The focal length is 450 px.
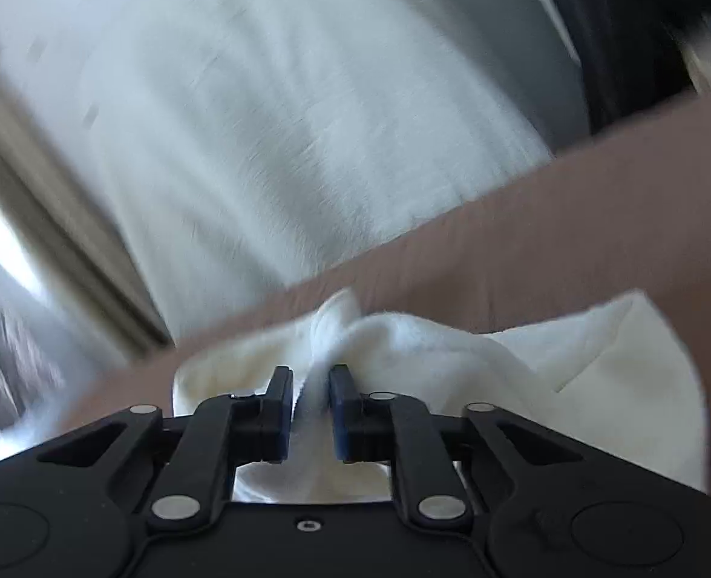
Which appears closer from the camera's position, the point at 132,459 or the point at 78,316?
the point at 132,459

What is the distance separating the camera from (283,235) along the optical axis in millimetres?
708

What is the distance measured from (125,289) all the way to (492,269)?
4.048ft

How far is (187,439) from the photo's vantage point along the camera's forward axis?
7.6 centimetres

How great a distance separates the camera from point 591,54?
571mm

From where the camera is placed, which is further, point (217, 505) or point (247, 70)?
point (247, 70)

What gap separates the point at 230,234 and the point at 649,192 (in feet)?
2.166

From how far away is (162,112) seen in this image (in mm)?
682

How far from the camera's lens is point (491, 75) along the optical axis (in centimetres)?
59.0

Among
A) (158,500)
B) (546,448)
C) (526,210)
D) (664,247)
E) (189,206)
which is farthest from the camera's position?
(189,206)

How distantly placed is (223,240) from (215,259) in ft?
0.176

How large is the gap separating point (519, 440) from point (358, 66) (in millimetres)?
626

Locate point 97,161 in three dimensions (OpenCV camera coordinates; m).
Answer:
(-0.557, -0.275, 0.838)

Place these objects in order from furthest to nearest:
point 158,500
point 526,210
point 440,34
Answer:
1. point 440,34
2. point 526,210
3. point 158,500

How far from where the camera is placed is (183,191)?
2.491 feet

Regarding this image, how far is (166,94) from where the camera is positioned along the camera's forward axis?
26.35 inches

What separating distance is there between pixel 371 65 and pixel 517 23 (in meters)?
0.311

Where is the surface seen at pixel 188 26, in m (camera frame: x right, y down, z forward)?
(-0.268, -0.437, 0.622)

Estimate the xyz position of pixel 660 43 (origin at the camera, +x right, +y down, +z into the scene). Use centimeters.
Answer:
(51.4, -38.5, 52.8)

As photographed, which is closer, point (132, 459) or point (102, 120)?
point (132, 459)

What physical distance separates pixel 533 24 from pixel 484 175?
0.337 m

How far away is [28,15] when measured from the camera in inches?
34.79

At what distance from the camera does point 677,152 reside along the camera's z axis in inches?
11.42
